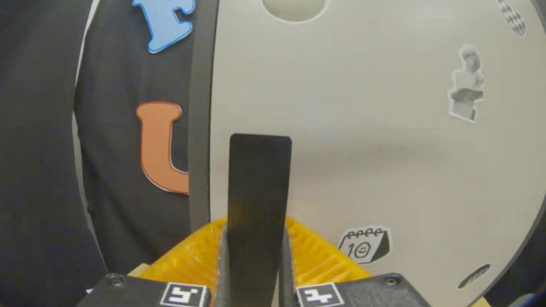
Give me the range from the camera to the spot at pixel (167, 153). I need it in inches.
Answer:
27 in
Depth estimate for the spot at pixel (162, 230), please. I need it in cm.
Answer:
72 cm
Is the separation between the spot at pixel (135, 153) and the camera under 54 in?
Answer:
Yes
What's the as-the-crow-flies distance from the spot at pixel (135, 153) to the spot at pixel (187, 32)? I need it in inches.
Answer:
19 in
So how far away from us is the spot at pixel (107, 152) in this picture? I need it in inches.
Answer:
27 in
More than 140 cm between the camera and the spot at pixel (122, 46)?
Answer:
No
